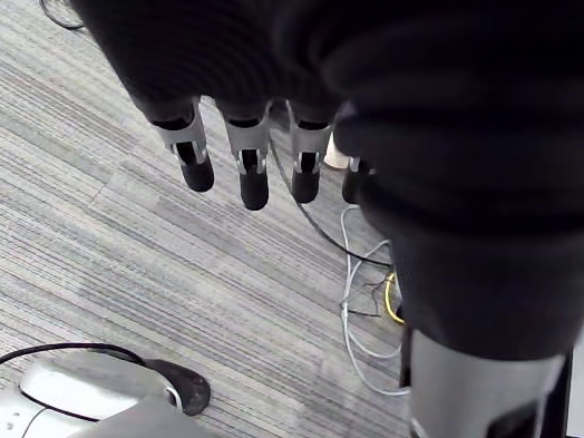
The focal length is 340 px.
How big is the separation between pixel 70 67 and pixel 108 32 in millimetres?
720

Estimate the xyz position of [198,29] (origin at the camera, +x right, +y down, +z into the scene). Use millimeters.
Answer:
(-17, -34, 65)

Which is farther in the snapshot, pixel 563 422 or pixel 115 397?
pixel 563 422

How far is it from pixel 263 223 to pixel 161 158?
0.226 meters

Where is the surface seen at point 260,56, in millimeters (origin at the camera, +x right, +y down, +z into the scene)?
(-6, -32, 71)

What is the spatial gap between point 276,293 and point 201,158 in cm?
49.9

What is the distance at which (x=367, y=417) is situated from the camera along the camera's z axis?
58.1cm

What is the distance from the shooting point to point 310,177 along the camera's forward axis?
0.167m

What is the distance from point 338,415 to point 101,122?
2.214 ft

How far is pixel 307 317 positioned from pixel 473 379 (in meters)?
0.571

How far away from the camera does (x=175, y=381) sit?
475 mm

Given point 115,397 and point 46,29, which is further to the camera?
point 46,29

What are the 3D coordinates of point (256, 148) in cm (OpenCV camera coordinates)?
(-1.6, -3.0, 15.1)

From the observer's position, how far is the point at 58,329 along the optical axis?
1.562 feet

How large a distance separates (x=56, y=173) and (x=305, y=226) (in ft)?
1.467

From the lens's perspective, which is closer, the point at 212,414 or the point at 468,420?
the point at 468,420

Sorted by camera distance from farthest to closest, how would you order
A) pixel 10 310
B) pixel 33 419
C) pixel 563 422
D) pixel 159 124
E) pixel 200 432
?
pixel 563 422 > pixel 10 310 > pixel 33 419 > pixel 200 432 > pixel 159 124

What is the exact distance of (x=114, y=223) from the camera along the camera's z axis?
56.2 cm

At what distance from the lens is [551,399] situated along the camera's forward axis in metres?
0.734

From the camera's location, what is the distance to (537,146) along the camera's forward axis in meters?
0.046

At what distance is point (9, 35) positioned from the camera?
609mm

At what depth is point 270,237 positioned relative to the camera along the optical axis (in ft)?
2.124

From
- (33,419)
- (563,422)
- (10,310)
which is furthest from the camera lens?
(563,422)
